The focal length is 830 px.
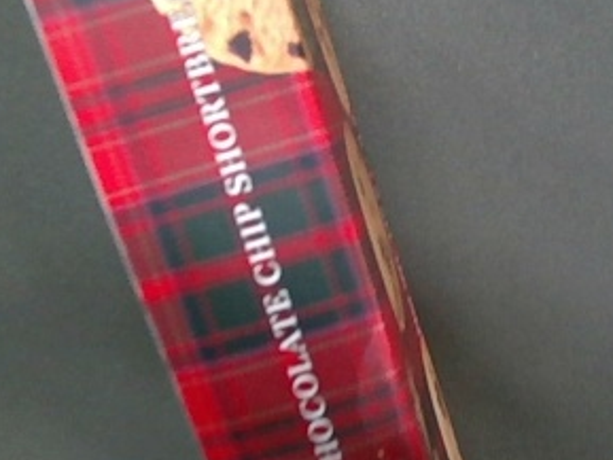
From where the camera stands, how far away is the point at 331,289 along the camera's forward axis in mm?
138

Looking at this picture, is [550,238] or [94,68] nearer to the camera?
[94,68]

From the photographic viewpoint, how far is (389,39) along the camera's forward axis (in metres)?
0.213

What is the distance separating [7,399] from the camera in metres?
0.239

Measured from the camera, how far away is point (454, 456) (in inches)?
8.06

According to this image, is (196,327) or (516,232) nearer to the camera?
(196,327)

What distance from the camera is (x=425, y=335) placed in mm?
225

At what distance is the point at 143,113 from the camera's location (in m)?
0.135

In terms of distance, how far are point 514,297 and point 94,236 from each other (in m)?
0.114

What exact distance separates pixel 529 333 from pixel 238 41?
5.13 inches

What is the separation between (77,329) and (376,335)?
11.9 centimetres

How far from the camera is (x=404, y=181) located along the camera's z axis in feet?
0.718

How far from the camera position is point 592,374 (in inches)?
8.81

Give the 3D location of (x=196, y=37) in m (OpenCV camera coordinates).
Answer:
(-0.017, -0.030, 0.132)

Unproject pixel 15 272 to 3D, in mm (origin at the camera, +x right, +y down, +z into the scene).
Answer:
(-77, 12, 232)

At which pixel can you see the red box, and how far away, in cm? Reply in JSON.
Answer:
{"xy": [293, 352], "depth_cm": 14.1}

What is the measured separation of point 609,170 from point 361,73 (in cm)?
7.1

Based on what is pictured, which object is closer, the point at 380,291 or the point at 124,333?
the point at 380,291
